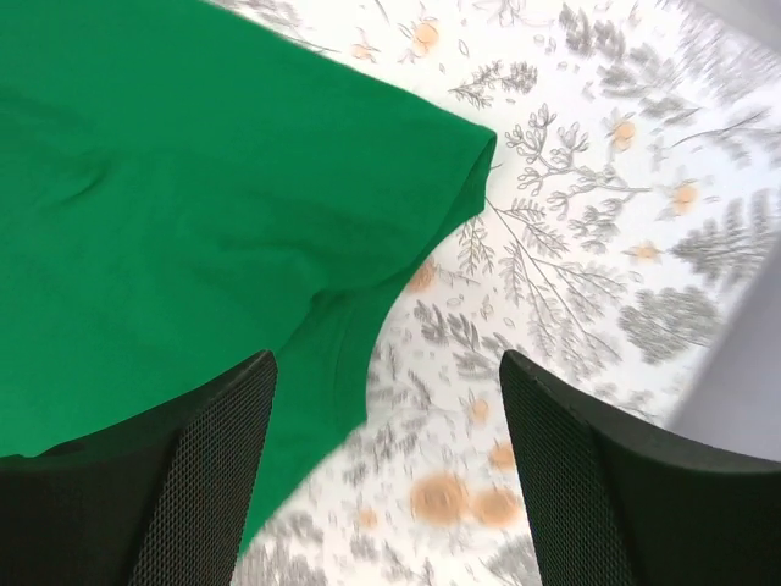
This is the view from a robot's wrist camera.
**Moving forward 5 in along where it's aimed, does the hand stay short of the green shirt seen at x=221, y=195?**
Yes.

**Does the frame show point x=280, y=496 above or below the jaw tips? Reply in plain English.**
In the frame, point x=280, y=496 is below the jaw tips.

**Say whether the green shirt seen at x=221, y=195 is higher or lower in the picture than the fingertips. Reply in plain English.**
In the picture, the green shirt seen at x=221, y=195 appears higher than the fingertips.

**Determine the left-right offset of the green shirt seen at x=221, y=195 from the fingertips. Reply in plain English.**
Measured left/right from the fingertips, the green shirt seen at x=221, y=195 sits 10 cm to the left.

